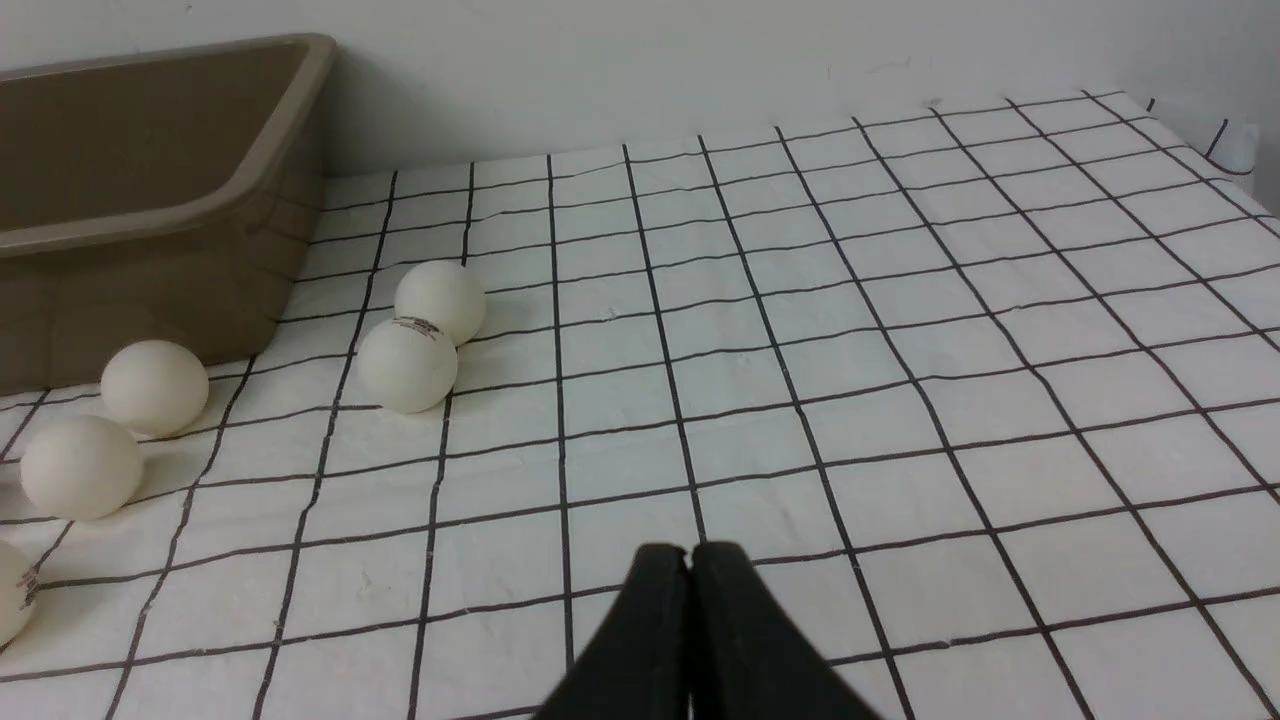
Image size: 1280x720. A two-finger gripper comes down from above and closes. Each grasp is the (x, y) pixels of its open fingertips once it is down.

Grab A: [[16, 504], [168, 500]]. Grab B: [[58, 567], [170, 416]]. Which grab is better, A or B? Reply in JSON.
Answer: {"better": "A", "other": "blocked"}

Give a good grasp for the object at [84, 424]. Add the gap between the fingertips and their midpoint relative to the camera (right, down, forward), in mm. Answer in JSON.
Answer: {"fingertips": [[20, 494], [181, 484]], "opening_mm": 65, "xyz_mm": [-216, 44, 353]}

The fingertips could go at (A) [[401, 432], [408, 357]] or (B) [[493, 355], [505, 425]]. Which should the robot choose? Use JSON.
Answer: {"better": "A", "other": "misses"}

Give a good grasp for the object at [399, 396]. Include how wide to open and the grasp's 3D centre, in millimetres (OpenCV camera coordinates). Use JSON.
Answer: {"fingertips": [[338, 401], [491, 380]], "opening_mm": 64, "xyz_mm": [-103, 6, 383]}

